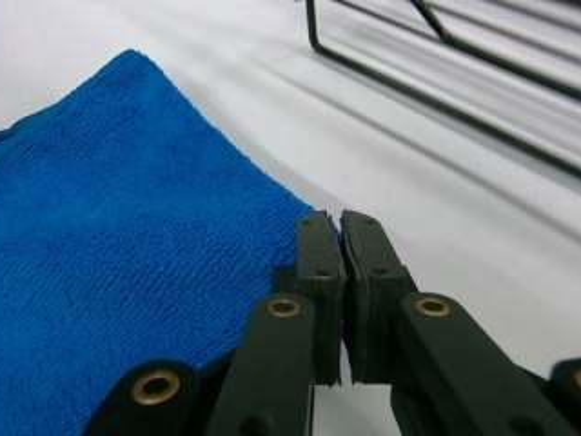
### I want to know how far the cloth near (78, 273) is from the camera. Report lengths in inches. Use a full sentence.
In camera coordinates, the cloth near (78, 273) has a depth of 5.2 inches.

### Find the distance between the spot at (231, 297) and the camera. Report lengths in inches. Use a full sentence.
Measured from the camera, the spot at (231, 297) is 4.9 inches away.

### If I drew a straight line from the spot at (157, 22) to the cloth near (78, 273), how long would it be? Report lengths in inches. Reply in plain English.
Straight-line distance, the spot at (157, 22) to the cloth near (78, 273): 6.6 inches.

### Checking: how far is the spot at (325, 37) from my camera right now? Report lengths in inches. Use a full sentence.
The spot at (325, 37) is at a depth of 8.3 inches.

### Give me the depth of the spot at (316, 39). Report lengths in inches. Use a full sentence.
In this image, the depth of the spot at (316, 39) is roughly 7.9 inches.

### How far is the spot at (325, 37) located from the spot at (231, 297)? Report lengths in inches. Use a full sentence.
Measured point to point, the spot at (325, 37) and the spot at (231, 297) are 6.1 inches apart.

